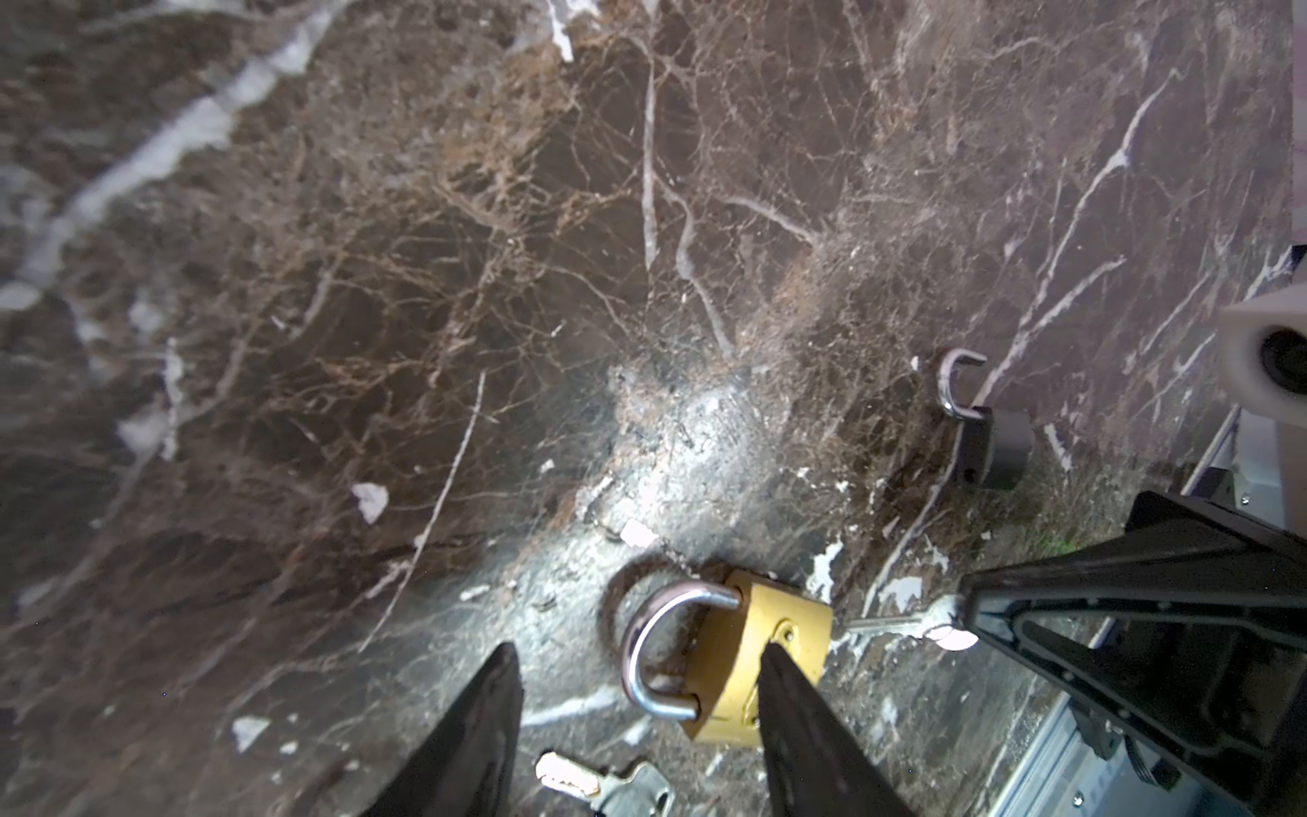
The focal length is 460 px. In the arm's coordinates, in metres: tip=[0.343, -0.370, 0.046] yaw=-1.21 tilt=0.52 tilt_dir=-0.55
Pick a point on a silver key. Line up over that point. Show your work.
Silver key: pixel (633, 792)
Spot straight below the gripper: (577, 585)
Error right in the picture ≈ 0.018 m
Error up in the picture ≈ -0.070 m
Picture right, in the arm's axes = (cos(yaw), sin(yaw)) = (cos(-1.21), sin(-1.21)) = (0.353, -0.936)
Picture up, in the arm's axes = (-sin(yaw), cos(yaw)) = (0.936, 0.353)
Move = error right × picture right + error up × picture up = 0.018 × (0.353, -0.936) + (-0.070) × (0.936, 0.353) = (-0.059, -0.042) m
Goal = tip + move = (0.343, -0.370) + (-0.059, -0.042) = (0.284, -0.412) m
Length of the move = √((-0.059)² + (-0.042)²) = 0.072 m
Already lined up (within 0.02 m)? 0.072 ≥ 0.02, so no
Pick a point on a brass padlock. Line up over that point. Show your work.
Brass padlock: pixel (760, 614)
Spot straight below the gripper: (577, 585)
Error right in the picture ≈ 0.051 m
Error up in the picture ≈ -0.013 m
Picture right, in the arm's axes = (cos(yaw), sin(yaw)) = (cos(-1.21), sin(-1.21)) = (0.353, -0.936)
Picture up, in the arm's axes = (-sin(yaw), cos(yaw)) = (0.936, 0.353)
Move = error right × picture right + error up × picture up = 0.051 × (0.353, -0.936) + (-0.013) × (0.936, 0.353) = (0.006, -0.052) m
Goal = tip + move = (0.343, -0.370) + (0.006, -0.052) = (0.349, -0.422) m
Length of the move = √(0.006² + (-0.052)²) = 0.052 m
Already lined up (within 0.02 m)? 0.052 ≥ 0.02, so no
